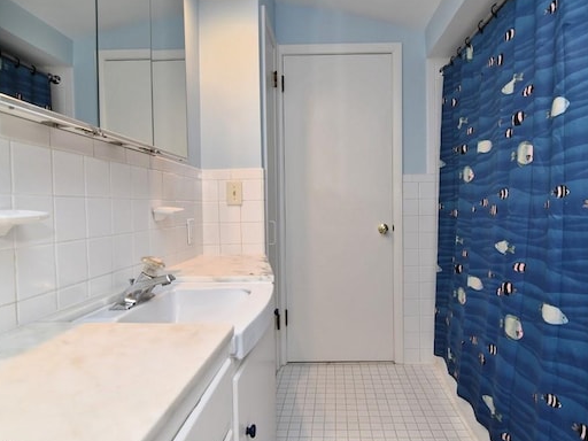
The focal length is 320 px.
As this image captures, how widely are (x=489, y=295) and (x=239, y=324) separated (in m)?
1.13

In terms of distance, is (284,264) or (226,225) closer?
(226,225)

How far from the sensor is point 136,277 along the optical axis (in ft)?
3.67

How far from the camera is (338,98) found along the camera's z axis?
2.14m

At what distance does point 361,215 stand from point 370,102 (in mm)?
763

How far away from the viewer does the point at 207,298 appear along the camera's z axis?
1099 mm

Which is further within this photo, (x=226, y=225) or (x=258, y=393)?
(x=226, y=225)

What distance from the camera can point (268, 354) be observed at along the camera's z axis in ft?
3.50

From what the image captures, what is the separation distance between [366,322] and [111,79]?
6.31 ft

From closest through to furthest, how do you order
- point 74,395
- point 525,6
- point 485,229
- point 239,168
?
point 74,395
point 525,6
point 485,229
point 239,168

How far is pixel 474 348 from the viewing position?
147 centimetres

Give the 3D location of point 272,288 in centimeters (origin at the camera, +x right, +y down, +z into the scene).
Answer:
(-7, 22, 107)

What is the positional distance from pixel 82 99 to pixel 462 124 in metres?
1.69

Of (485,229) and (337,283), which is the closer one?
(485,229)

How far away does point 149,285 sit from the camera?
0.97m

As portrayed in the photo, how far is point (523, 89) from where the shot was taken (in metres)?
1.12

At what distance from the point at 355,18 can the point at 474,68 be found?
3.12 feet

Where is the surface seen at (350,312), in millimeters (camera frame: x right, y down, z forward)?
(396, 633, 2183)

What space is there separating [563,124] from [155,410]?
1.21 meters

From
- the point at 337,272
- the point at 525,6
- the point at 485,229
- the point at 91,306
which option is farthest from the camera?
the point at 337,272

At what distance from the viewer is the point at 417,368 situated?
6.82ft

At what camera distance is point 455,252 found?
5.79 feet

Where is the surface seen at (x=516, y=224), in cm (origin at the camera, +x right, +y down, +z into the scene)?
(84, 2, 114)
